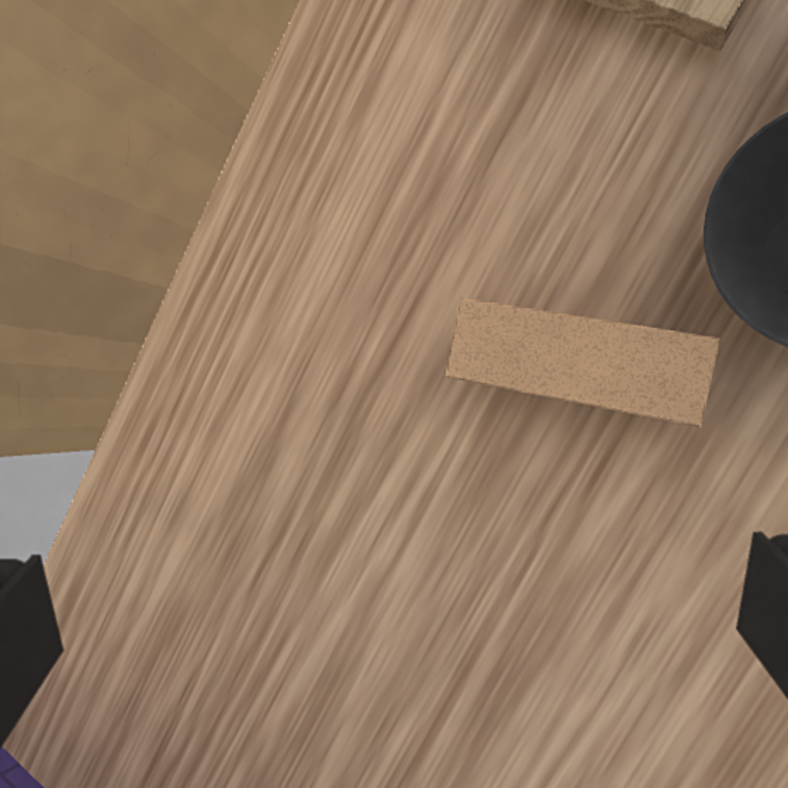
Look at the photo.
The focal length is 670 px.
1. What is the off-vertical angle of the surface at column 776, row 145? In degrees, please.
26
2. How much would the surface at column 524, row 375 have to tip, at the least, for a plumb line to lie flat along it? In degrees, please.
90
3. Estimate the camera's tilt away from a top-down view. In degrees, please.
19
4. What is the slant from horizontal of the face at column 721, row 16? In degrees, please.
1
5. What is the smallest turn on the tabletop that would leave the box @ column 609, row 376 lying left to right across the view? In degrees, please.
12
